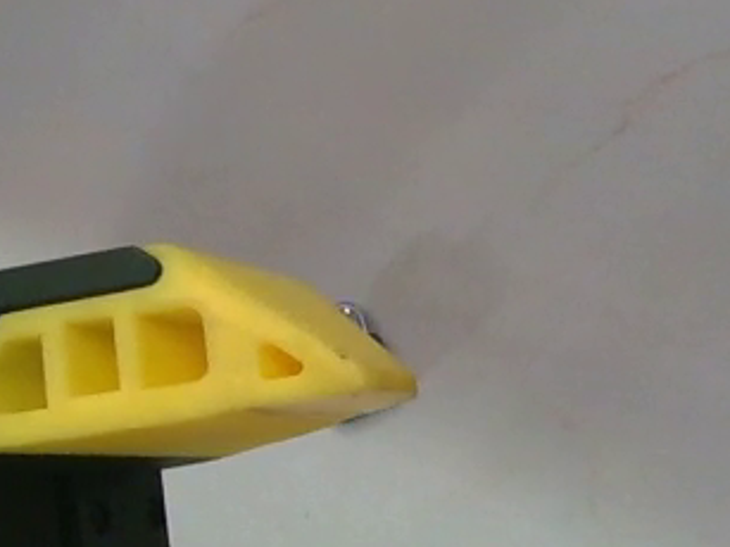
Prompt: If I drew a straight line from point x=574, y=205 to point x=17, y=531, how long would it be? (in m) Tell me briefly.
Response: Approximately 0.214 m.

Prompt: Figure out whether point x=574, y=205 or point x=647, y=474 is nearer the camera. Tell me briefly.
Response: That's point x=647, y=474.

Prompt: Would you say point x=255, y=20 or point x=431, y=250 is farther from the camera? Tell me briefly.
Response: Point x=255, y=20 is more distant.

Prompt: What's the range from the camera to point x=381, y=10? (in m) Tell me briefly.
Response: That's 0.385 m.

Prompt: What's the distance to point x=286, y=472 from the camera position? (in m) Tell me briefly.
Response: Estimated at 0.336 m.

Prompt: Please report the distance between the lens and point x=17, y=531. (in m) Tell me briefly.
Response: 0.153 m, roughly.

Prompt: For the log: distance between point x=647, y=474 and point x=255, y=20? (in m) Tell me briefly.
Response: Around 0.262 m.

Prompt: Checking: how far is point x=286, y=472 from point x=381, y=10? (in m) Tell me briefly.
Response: Around 0.185 m.

